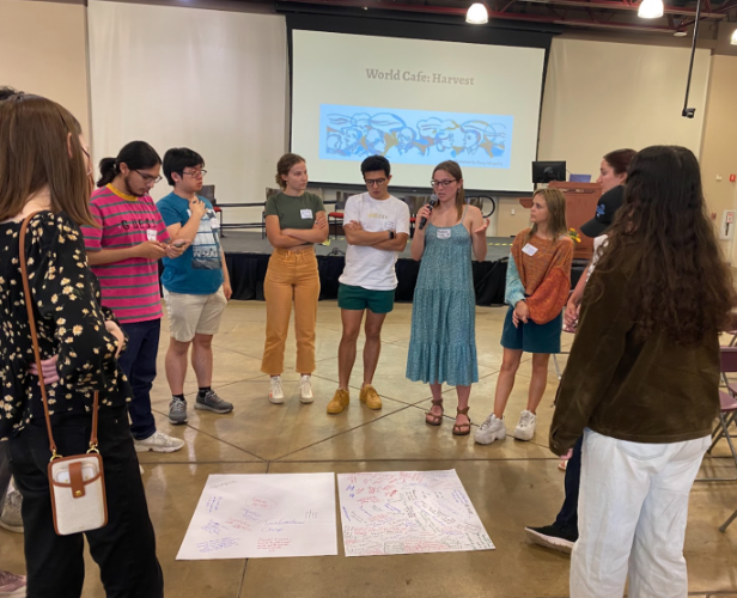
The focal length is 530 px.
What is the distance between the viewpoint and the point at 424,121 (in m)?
9.41

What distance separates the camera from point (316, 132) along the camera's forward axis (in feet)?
30.2

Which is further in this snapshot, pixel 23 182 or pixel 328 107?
pixel 328 107

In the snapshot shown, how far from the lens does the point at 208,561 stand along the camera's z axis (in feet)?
6.13

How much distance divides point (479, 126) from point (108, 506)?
9.39 m

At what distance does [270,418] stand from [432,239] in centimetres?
142

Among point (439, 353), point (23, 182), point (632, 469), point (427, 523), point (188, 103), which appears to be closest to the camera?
point (23, 182)

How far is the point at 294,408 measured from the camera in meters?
3.33

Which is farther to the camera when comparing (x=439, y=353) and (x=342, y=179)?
(x=342, y=179)

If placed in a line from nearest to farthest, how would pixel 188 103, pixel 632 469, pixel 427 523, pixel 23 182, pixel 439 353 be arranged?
pixel 23 182
pixel 632 469
pixel 427 523
pixel 439 353
pixel 188 103

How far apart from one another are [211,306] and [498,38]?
8.39 meters

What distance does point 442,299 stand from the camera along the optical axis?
9.40ft

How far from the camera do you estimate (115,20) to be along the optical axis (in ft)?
28.5

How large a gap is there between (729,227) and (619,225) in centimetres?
1084

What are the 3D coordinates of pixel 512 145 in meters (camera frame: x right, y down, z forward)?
(2.62, -2.79, 9.61)

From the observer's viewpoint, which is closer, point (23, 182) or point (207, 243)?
point (23, 182)

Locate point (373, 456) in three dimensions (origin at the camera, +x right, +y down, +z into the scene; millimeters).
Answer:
(28, 806, 2711)

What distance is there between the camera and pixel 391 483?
2428 mm

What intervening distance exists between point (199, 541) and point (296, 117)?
820 centimetres

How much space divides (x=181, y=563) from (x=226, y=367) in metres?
2.35

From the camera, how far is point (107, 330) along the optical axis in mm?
1138

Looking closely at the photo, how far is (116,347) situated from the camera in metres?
1.15

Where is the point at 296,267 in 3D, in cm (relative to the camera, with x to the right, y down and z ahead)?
(-44, -19, 319)
